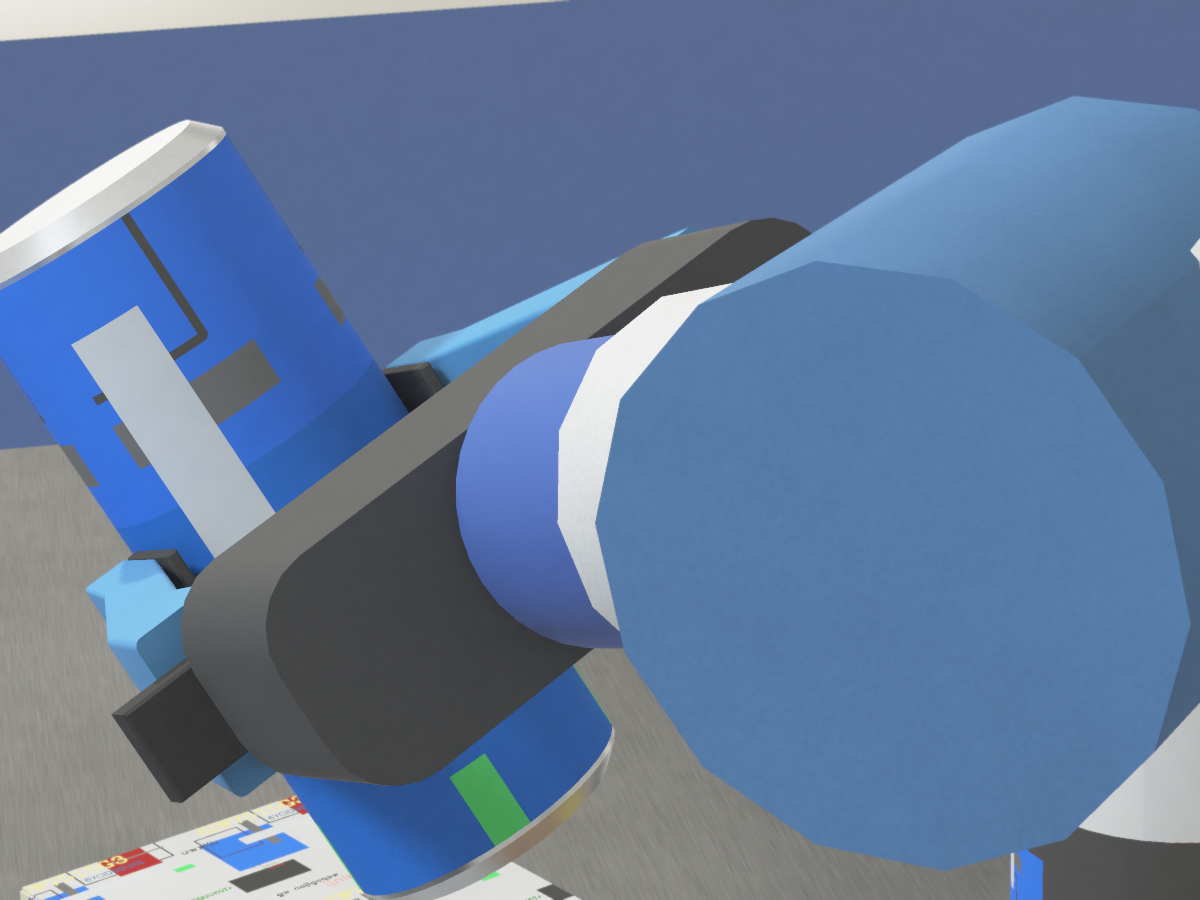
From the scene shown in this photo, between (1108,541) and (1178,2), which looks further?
(1178,2)

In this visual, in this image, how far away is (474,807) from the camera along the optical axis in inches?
25.36

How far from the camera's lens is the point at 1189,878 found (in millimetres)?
1015

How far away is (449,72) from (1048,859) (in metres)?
4.156

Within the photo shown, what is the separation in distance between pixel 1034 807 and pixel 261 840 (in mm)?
953

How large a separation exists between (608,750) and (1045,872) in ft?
1.311

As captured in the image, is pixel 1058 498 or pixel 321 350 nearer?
pixel 1058 498

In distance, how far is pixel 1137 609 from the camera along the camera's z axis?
15.67 inches

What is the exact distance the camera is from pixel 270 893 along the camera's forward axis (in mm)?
1304

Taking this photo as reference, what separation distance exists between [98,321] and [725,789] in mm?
822

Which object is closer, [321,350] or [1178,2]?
[321,350]

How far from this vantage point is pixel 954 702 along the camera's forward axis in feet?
1.352

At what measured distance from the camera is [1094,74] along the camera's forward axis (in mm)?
5021

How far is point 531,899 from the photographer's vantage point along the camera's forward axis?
1.294 m

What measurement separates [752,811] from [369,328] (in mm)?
2693

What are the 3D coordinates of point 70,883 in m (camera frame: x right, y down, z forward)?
(-0.183, 0.150, 1.316)

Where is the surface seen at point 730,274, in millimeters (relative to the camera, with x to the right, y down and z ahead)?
(19, -26, 560)

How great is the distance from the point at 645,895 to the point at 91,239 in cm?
75.1

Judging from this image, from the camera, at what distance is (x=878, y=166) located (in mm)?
4621

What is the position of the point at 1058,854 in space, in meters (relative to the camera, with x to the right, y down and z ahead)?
(0.124, 0.110, 1.031)

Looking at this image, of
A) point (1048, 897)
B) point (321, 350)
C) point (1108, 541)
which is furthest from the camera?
point (1048, 897)

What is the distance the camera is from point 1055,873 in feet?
3.390

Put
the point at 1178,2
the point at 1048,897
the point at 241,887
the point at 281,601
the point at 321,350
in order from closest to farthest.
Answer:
the point at 281,601, the point at 321,350, the point at 1048,897, the point at 241,887, the point at 1178,2
